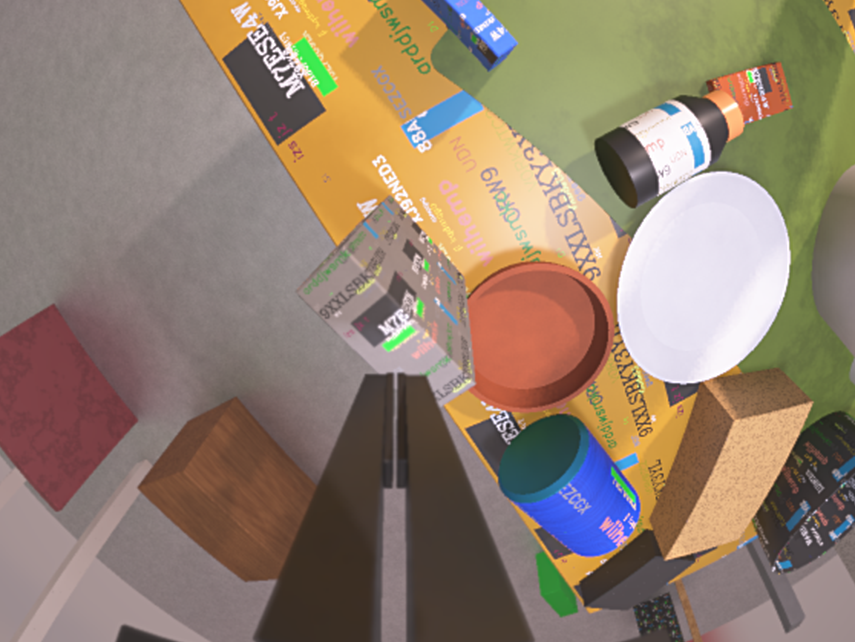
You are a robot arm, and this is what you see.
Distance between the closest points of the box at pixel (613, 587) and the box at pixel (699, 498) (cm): 2
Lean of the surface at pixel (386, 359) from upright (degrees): 90
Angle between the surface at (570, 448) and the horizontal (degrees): 89
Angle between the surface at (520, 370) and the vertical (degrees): 90
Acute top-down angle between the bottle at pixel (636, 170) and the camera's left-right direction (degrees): 31
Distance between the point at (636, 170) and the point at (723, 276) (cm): 13
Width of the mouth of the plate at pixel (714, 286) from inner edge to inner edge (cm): 15
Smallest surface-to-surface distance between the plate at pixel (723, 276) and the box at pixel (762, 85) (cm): 3
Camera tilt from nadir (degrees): 26
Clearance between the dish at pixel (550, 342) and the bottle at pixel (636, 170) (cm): 5
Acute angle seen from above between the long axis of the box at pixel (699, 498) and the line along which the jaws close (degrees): 84
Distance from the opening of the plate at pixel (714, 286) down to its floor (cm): 1
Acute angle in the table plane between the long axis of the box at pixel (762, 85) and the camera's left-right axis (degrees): 24
